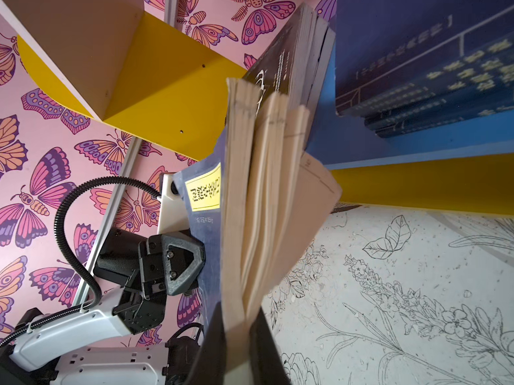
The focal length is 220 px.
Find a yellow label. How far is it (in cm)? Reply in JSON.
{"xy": [200, 197], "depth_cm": 20.0}
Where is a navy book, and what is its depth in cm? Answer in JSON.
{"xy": [402, 34], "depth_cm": 11.6}
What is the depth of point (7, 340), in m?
0.351
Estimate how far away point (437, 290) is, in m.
0.224
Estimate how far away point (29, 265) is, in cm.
65.4
